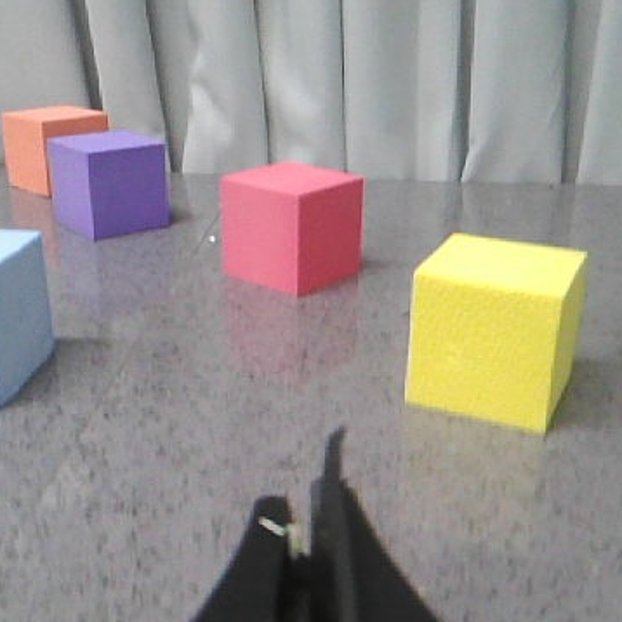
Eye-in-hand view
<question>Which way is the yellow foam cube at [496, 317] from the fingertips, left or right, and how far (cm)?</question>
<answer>7.6 cm right</answer>
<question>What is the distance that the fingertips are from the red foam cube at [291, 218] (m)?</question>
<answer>About 0.370 m</answer>
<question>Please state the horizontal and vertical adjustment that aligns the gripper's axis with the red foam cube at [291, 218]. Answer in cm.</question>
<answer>0.6 cm left, 4.1 cm down</answer>
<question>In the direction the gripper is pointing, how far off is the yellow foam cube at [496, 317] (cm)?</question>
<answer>About 22.2 cm</answer>
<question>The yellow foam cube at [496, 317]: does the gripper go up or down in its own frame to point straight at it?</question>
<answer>Down</answer>
